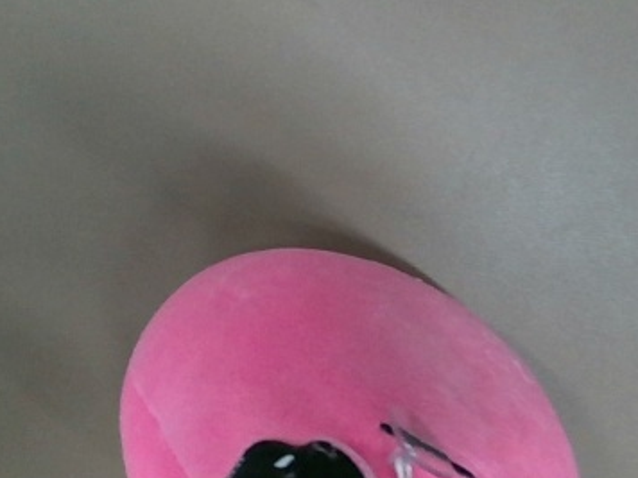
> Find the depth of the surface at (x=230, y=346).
21.5 centimeters, roughly.
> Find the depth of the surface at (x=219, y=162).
31.3 centimeters, roughly.
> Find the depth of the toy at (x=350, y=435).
18.5 centimeters, roughly.
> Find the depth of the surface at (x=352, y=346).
20.9 centimeters, roughly.
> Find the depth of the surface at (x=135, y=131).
31.6 centimeters, roughly.
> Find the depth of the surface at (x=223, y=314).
22.7 centimeters, roughly.
